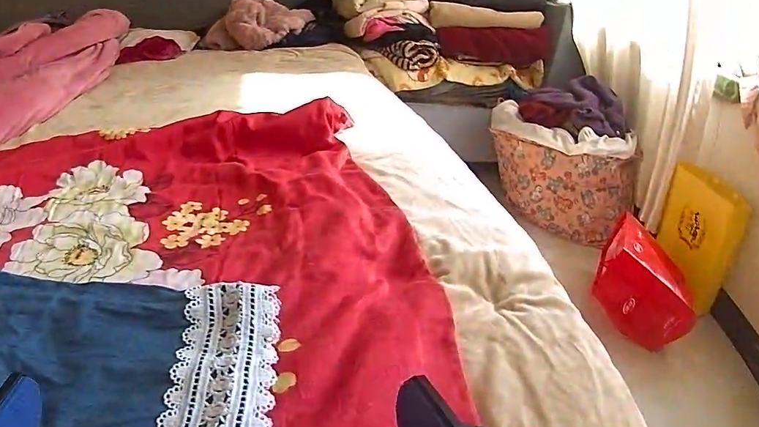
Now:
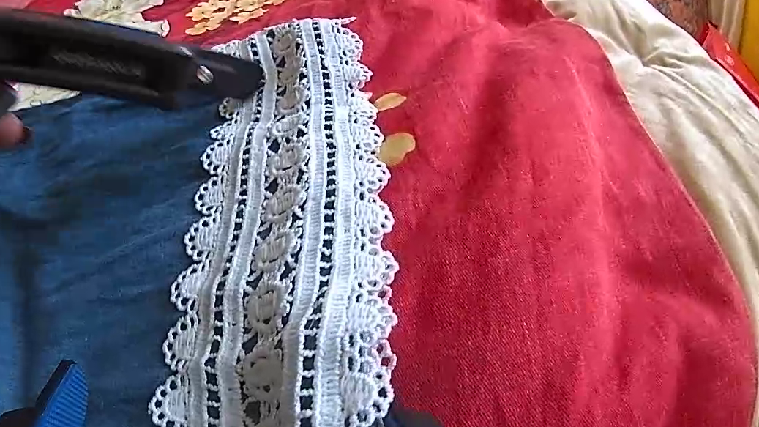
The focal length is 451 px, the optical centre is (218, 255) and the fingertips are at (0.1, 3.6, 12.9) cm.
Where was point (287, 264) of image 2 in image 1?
out of view
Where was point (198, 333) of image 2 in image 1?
out of view
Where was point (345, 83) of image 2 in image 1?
[262, 337]
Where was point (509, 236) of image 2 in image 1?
out of view
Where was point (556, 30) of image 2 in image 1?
[422, 294]
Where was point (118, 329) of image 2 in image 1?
out of view
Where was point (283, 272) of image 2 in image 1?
out of view
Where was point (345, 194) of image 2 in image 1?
[248, 413]
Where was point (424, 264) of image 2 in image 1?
out of view
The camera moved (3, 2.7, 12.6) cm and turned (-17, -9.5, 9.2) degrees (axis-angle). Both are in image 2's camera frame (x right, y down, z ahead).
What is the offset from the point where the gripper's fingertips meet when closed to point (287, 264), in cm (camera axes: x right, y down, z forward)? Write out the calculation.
Match in image 1: out of view, so can't triangulate
Estimated depth: about 12.2 cm
Right of the camera = (x - centre x) * depth / focal length = (287 - 218) * 12.2 / 451 = 1.9 cm
Down from the camera = (y - centre y) * depth / focal length = (264 - 255) * 12.2 / 451 = 0.2 cm
Offset = (right, down, depth) - fingertips = (1.9, 0.2, 12.2) - (0.1, 3.6, 12.9) = (1.8, -3.4, -0.7) cm
Is that point where the fingertips would close? no
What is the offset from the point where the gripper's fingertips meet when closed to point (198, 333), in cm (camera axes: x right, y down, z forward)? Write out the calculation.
Match in image 1: out of view, so can't triangulate
Estimated depth: about 13.1 cm
Right of the camera = (x - centre x) * depth / focal length = (198 - 218) * 13.1 / 451 = -0.6 cm
Down from the camera = (y - centre y) * depth / focal length = (333 - 255) * 13.1 / 451 = 2.3 cm
Offset = (right, down, depth) - fingertips = (-0.6, 2.3, 13.1) - (0.1, 3.6, 12.9) = (-0.7, -1.3, 0.2) cm
Is that point where the fingertips would close? maybe
